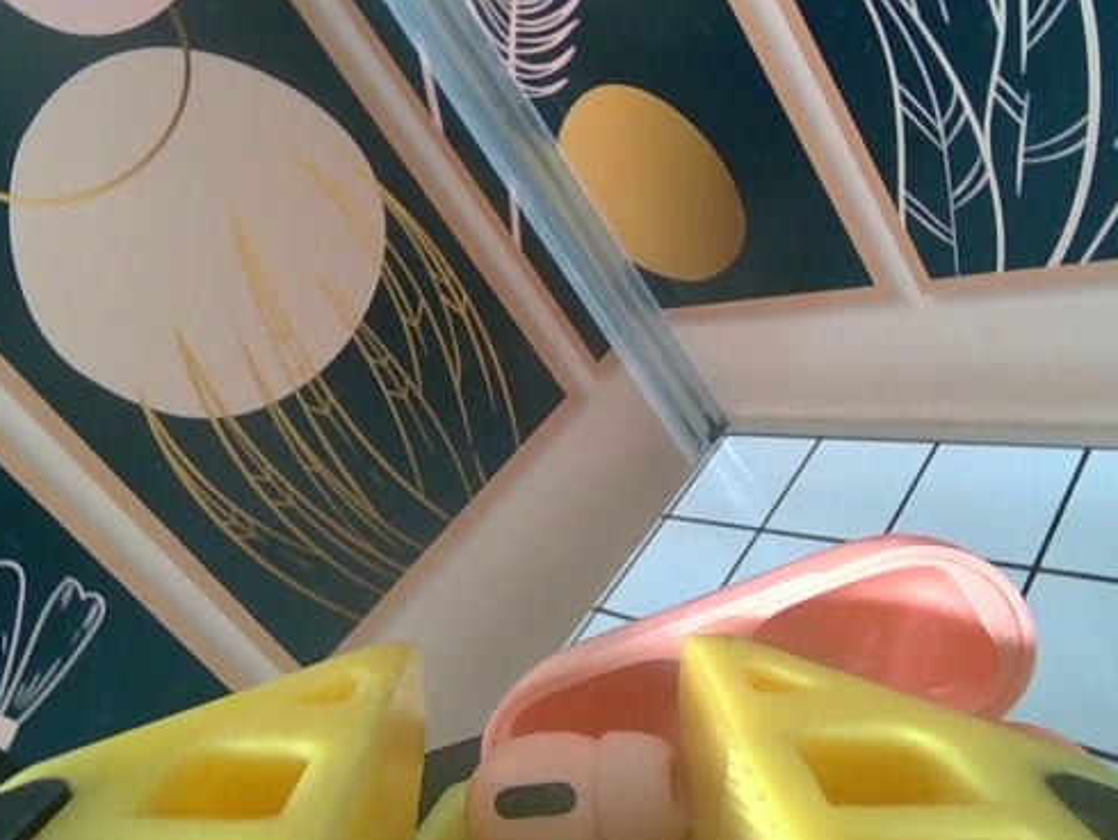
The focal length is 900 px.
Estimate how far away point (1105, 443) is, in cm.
55.1
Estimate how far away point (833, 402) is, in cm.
73.2
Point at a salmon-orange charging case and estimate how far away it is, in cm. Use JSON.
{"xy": [906, 612], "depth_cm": 9.6}
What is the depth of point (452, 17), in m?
0.71
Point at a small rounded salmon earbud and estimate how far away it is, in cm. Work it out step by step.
Location: (571, 813)
Edges: (466, 812), (683, 812)
Apparent size = 683 − 466 = 217 px
Physical size ≈ 2.2 cm
Distance from the camera = focal length × physical size / apparent size = 900 × 2.2 / 217 = 9.1 cm
